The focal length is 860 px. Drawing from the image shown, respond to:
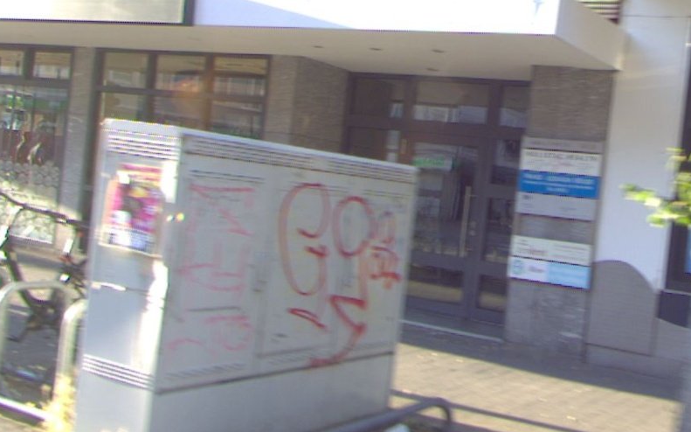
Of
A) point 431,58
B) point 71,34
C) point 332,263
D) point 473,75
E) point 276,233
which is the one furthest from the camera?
point 71,34

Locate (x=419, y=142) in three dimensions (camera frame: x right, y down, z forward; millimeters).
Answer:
(894, -855, 10409)

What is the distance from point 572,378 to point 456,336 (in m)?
1.72

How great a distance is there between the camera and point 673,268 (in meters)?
7.54

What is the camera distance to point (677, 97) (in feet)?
24.9

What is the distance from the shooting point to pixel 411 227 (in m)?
5.86

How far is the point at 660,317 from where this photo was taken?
7599mm

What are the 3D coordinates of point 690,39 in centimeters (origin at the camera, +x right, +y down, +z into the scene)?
(316, -158, 753)

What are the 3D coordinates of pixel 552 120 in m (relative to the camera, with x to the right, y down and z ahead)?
(2.03, -0.92, 8.34)

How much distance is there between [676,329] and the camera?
24.7ft

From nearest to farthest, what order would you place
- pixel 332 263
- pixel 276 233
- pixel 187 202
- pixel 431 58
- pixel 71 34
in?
pixel 187 202, pixel 276 233, pixel 332 263, pixel 431 58, pixel 71 34

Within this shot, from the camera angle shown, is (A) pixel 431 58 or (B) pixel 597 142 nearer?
(B) pixel 597 142

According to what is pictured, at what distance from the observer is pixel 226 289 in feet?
15.0

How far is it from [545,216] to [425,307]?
245 cm

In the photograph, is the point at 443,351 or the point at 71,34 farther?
the point at 71,34

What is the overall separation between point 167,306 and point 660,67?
211 inches

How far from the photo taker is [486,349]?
8.41 metres

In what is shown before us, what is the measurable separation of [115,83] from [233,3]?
14.8ft

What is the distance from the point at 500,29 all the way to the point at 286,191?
3.04 meters

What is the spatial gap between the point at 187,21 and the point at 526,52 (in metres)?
3.50

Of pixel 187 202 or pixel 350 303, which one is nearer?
pixel 187 202

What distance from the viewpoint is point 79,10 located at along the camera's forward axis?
32.6 ft

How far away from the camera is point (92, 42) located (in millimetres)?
11624
